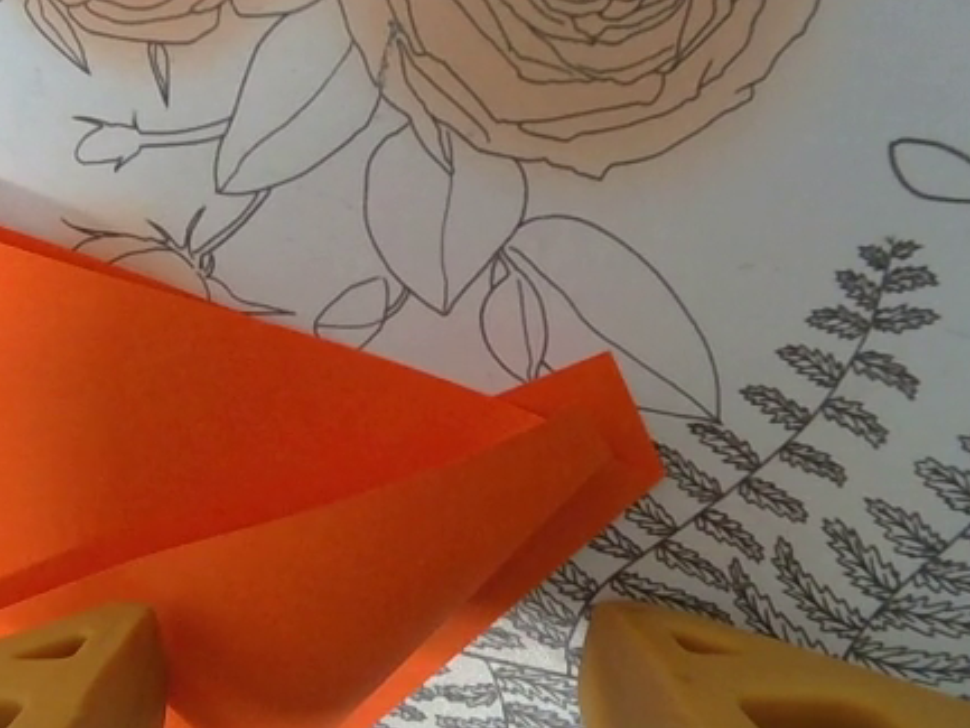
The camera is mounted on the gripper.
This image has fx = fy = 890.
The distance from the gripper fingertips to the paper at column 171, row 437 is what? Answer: 3.1cm from the fingertips.
